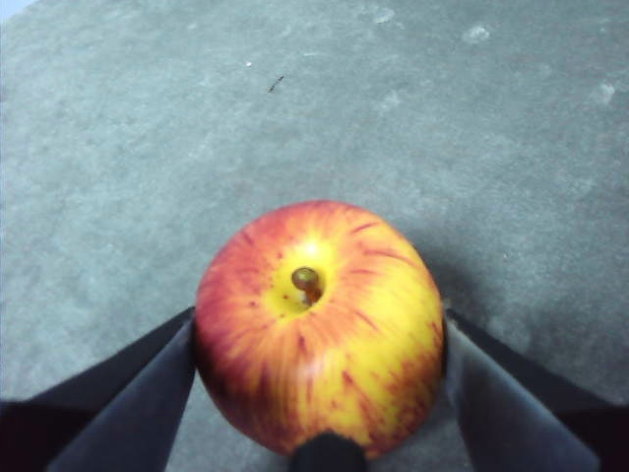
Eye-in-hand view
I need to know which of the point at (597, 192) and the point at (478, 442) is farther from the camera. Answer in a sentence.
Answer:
Comparing the point at (597, 192) with the point at (478, 442), the object at greater depth is the point at (597, 192).
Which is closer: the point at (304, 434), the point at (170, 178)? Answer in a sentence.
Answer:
Between the point at (304, 434) and the point at (170, 178), the one closer to the camera is the point at (304, 434).
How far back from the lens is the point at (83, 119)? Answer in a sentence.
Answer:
The distance from the camera to the point at (83, 119) is 0.306 m.
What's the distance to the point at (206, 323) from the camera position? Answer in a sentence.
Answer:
In camera coordinates, the point at (206, 323) has a depth of 0.116 m.
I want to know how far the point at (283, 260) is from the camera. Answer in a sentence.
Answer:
The z-distance from the camera to the point at (283, 260) is 0.119 m.
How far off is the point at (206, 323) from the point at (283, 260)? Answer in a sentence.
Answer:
As the crow flies, the point at (283, 260) to the point at (206, 323) is 0.026 m.
